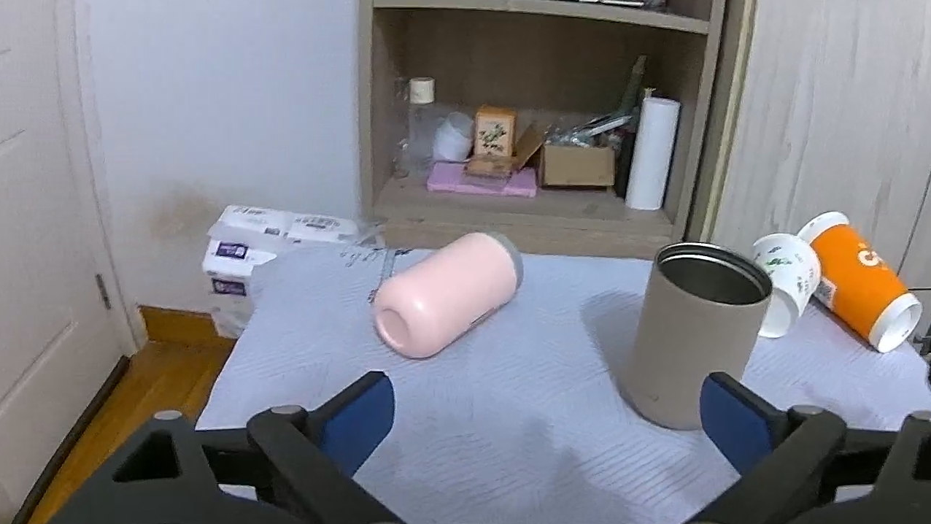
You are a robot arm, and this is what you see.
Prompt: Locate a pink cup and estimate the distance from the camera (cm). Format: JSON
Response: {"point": [449, 293], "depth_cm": 36.7}

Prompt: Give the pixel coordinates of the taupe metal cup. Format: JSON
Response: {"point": [698, 335]}

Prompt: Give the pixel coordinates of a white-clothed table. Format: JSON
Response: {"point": [506, 444]}

